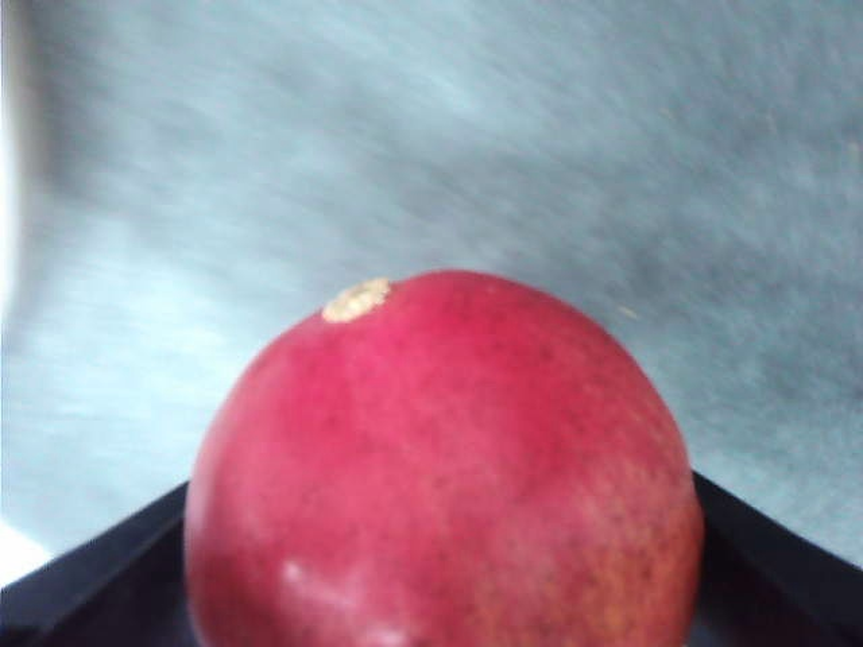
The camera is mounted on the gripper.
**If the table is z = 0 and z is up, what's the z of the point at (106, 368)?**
About 0.0 centimeters.

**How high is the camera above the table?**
About 13.0 centimeters.

